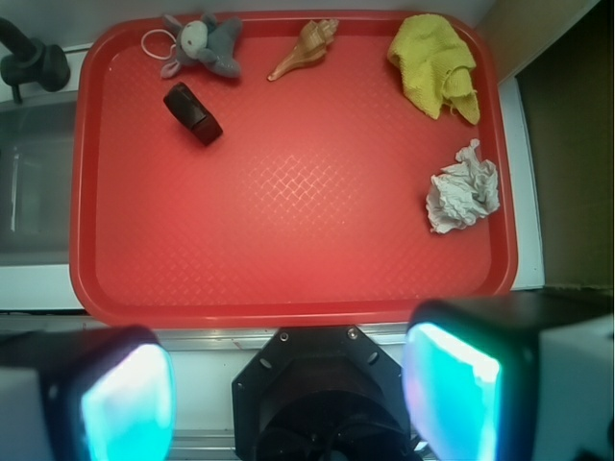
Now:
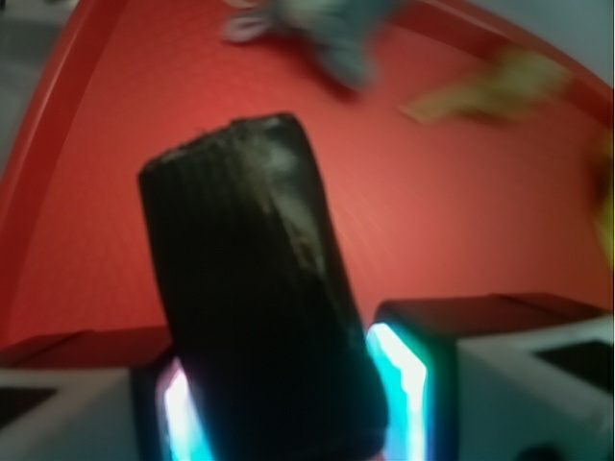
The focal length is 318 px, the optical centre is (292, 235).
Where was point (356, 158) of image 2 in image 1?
[251, 110]
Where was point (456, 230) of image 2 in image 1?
[315, 126]
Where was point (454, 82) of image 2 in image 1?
[287, 54]
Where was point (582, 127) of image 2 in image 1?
[371, 47]
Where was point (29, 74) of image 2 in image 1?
[68, 128]
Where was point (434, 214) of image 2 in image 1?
[301, 123]
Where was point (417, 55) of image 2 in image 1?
[264, 48]
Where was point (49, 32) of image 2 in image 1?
[70, 103]
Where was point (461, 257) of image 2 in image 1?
[323, 139]
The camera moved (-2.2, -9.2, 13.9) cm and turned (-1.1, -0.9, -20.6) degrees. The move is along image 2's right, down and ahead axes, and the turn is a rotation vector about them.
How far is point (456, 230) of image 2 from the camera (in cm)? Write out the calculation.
Match in image 1: (315, 126)
Lens distortion: small
With the camera's turn undone = (315, 126) rotated by (1.1, 0.9, 20.6) degrees = (358, 135)
Parallax in x = 358 - 456 = -98 px
Pixels from centre = 358 - 292 = 66 px
Depth = (focal length * move right - pixels from centre * move ahead) / parallax = (318 * (-2.2) - 66 * 13.9) / (-98) = (-699.6 - 917.4) / (-98) = -1617 / (-98) = 16.5 cm
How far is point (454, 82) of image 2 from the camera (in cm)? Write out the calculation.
Match in image 1: (287, 54)
Lens distortion: too large to triangulate
Depth by eye: about 16.2 cm
